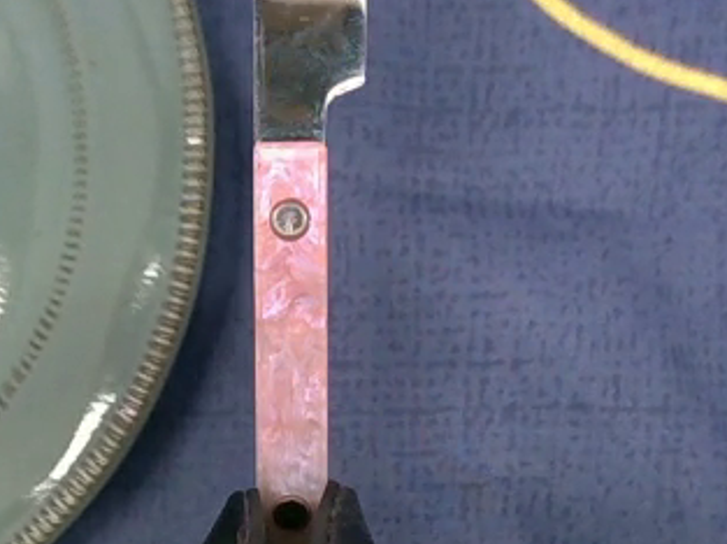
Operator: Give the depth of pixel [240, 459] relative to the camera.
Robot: approx. 18.6 cm
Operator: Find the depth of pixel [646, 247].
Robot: approx. 18.7 cm
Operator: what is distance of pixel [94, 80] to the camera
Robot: approx. 18.7 cm
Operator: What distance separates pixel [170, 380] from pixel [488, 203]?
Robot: approx. 7.4 cm
